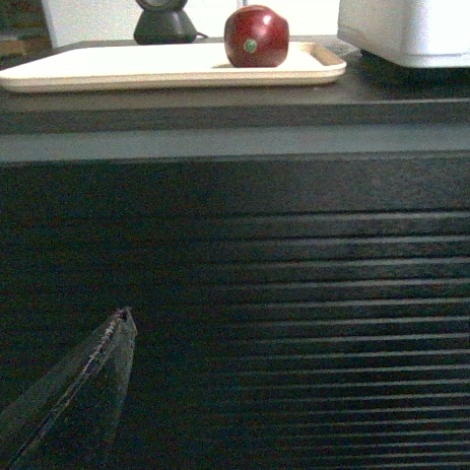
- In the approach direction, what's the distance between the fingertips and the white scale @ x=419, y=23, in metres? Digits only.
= 0.250
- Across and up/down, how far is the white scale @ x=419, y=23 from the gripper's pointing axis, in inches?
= right: 4.1 / up: 2.1
